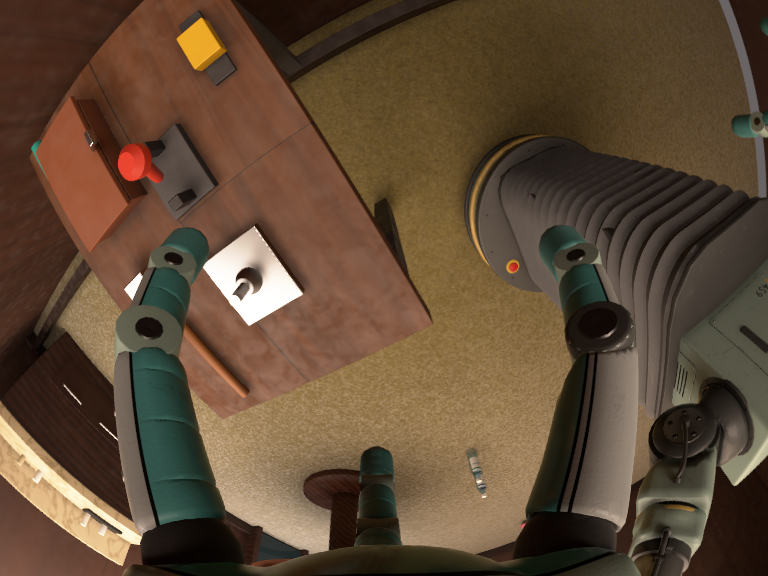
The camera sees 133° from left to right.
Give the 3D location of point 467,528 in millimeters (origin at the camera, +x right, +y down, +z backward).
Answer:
(801, 2306, -2515)

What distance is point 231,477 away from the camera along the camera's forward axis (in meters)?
2.00

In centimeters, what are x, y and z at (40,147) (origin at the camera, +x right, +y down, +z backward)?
(-53.7, -22.0, -27.9)

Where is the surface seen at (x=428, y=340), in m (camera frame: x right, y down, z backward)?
(0.201, 0.237, -1.471)

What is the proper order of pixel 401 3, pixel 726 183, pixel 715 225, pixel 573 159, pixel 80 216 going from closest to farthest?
pixel 715 225 < pixel 80 216 < pixel 573 159 < pixel 401 3 < pixel 726 183

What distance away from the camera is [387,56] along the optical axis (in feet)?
3.12

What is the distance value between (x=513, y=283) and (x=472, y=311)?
0.36m

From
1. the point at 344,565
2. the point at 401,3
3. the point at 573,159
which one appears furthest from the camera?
the point at 401,3

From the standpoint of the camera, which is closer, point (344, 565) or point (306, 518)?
point (344, 565)

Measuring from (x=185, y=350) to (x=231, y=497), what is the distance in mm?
2482

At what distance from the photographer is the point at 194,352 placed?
52.0 cm

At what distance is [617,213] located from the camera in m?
0.45

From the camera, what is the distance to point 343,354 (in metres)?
0.53

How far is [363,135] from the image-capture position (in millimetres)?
1078

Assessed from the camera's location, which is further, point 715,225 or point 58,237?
point 58,237

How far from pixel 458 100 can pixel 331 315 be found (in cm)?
95.2

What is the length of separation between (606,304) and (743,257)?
518 millimetres

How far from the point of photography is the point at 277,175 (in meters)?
0.40

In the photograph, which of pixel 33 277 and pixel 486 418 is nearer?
pixel 33 277

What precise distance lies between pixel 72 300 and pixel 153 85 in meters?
1.82

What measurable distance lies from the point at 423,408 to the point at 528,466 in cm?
115.7

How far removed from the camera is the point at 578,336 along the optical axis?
0.07 metres

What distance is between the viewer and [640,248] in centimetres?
38.5
